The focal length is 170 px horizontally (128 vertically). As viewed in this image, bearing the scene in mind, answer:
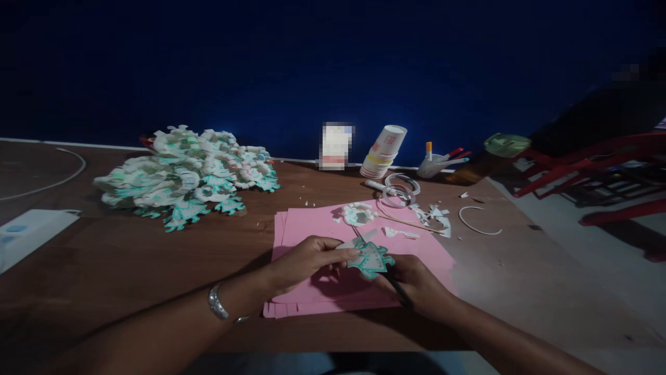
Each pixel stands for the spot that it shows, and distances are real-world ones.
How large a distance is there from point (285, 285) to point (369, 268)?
0.111 meters

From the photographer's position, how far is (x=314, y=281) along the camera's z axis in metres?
0.267

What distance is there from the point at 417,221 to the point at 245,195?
1.323ft

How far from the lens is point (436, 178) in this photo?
0.515 meters

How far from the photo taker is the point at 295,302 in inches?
9.53

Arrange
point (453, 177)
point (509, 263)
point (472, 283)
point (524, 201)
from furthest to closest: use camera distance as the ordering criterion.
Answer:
point (524, 201) → point (453, 177) → point (509, 263) → point (472, 283)

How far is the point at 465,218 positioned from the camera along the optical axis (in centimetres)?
39.8

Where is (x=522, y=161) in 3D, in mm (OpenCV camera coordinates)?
(2323, -432, 1979)

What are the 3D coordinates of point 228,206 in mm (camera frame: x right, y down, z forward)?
(-209, 50, 353)

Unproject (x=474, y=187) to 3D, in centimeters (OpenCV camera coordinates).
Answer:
(43.9, -0.7, 49.5)

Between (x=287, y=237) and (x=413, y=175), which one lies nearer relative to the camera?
(x=287, y=237)

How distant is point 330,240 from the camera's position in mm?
249

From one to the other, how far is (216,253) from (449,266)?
42.1 cm

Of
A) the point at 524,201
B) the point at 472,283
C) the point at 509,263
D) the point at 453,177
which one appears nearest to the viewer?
the point at 472,283

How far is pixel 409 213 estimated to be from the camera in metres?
0.393

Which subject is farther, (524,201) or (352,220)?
(524,201)

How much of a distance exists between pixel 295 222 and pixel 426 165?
0.414 m

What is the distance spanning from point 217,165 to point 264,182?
108 millimetres

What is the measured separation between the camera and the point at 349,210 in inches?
14.62

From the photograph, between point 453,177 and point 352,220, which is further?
point 453,177

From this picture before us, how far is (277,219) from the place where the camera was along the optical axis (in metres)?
0.347

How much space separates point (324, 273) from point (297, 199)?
0.207 m

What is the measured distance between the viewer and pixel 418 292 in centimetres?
19.8
